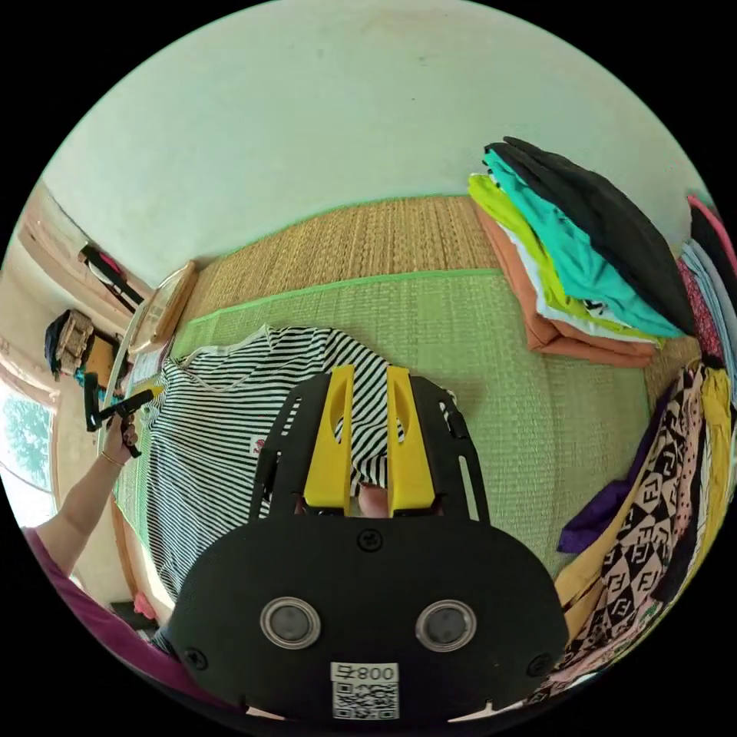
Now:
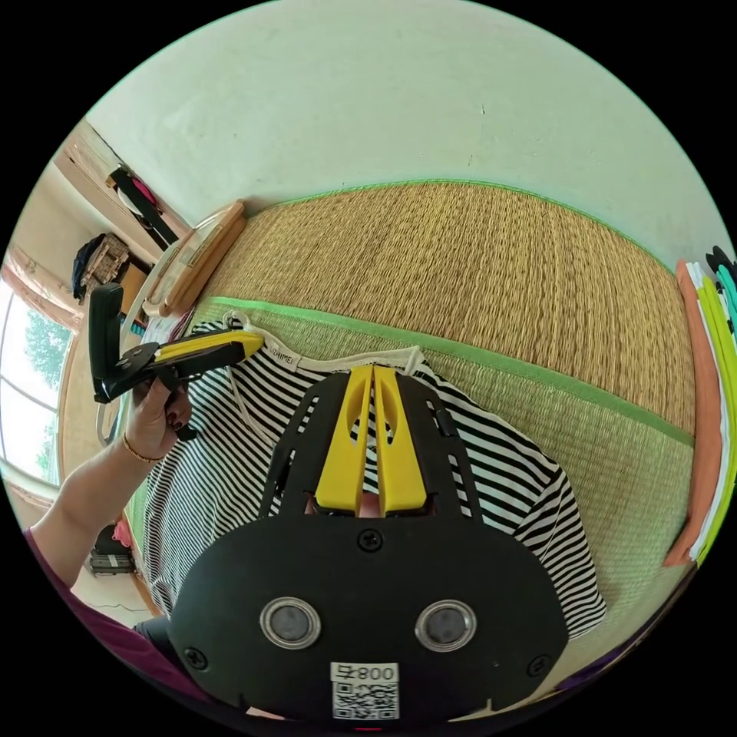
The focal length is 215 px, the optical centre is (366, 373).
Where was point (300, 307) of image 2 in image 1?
[240, 305]
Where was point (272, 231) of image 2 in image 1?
[217, 275]
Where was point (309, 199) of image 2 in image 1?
[237, 250]
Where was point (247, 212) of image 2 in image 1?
[198, 268]
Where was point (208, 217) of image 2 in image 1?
[167, 277]
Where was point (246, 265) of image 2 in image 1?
[206, 298]
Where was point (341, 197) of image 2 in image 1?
[254, 245]
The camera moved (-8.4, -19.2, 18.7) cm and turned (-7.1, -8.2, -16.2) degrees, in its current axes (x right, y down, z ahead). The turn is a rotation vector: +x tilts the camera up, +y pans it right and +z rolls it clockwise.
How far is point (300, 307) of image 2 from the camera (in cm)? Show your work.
Same point in image 1: (240, 305)
Lens distortion: too large to triangulate
Estimated depth ≈ 24.6 cm
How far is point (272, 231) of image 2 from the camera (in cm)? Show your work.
Same point in image 1: (217, 275)
Lens distortion: too large to triangulate
Estimated depth ≈ 34.6 cm
